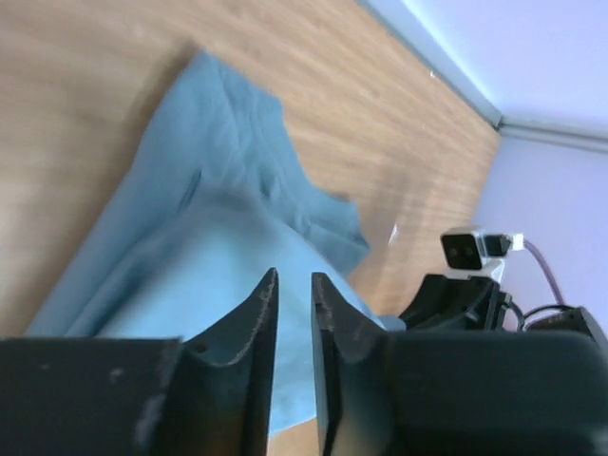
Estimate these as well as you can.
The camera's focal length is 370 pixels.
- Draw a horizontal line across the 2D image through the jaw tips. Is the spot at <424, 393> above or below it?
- The spot at <424, 393> appears below the jaw tips in the 2D image.
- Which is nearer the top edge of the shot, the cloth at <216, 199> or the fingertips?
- The cloth at <216, 199> is closer to the top edge than the fingertips.
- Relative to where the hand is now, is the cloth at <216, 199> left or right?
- Left, I think.
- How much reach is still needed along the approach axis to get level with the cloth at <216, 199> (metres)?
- Close to 0.083 m.
